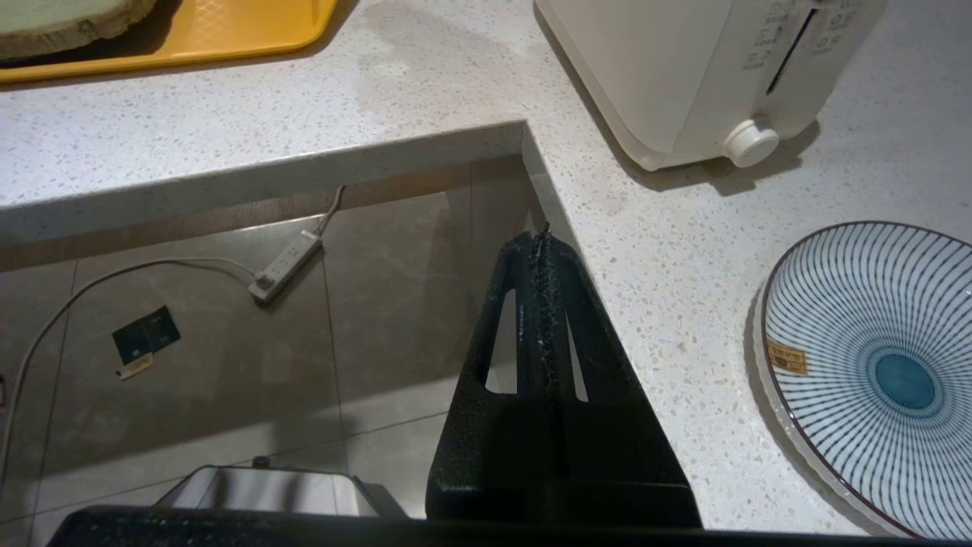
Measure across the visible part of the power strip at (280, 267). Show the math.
Real size ≈ 22.2 cm
Edges: (254, 299), (311, 232)
Size in the image = sqrt((311 - 254)^2 + (299 - 232)^2) = 88 px
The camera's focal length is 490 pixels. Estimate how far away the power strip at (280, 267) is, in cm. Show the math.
Distance = focal length * real size / size in the image = 490 * 22.2 / 88 = 123.6 cm
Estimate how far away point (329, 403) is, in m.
1.11
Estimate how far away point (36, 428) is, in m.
1.05
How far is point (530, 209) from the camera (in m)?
0.42
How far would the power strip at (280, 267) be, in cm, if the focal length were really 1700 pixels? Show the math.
Distance = focal length * real size / size in the image = 1700 * 22.2 / 88 = 428.9 cm
